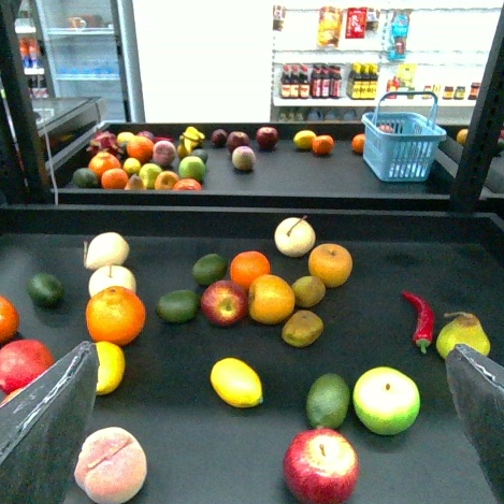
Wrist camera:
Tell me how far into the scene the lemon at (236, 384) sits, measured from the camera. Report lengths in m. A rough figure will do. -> 0.60 m
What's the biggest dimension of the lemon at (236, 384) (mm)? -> 88 mm
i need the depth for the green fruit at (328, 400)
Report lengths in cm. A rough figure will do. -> 57 cm
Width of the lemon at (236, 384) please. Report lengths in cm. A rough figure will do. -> 6 cm
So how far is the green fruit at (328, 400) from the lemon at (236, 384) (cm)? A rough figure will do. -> 13 cm
